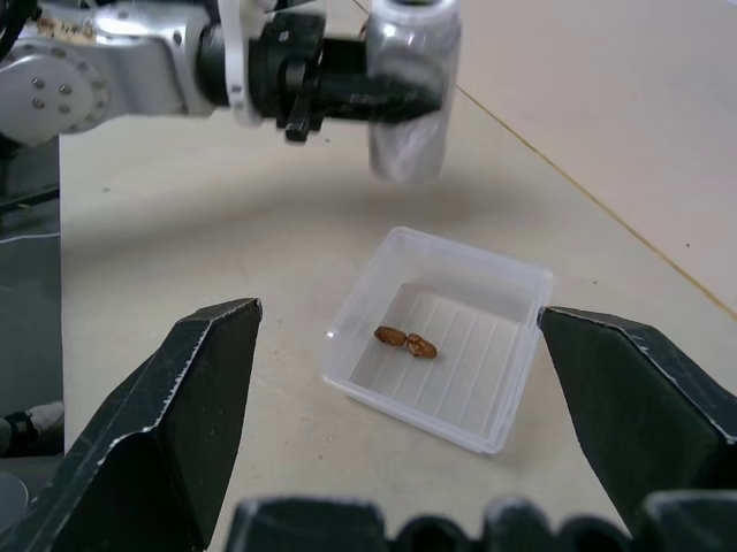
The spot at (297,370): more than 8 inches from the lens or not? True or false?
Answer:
true
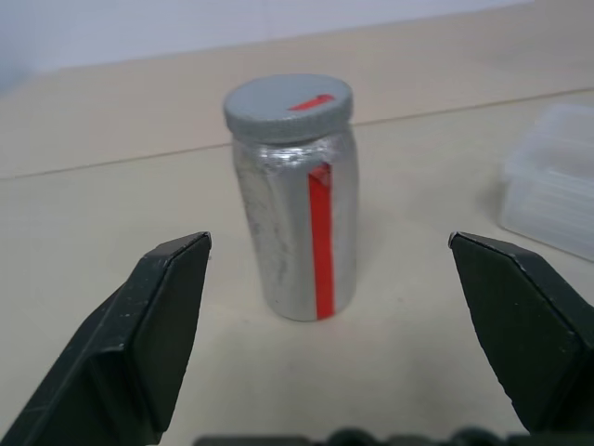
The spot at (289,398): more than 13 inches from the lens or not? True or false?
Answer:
false
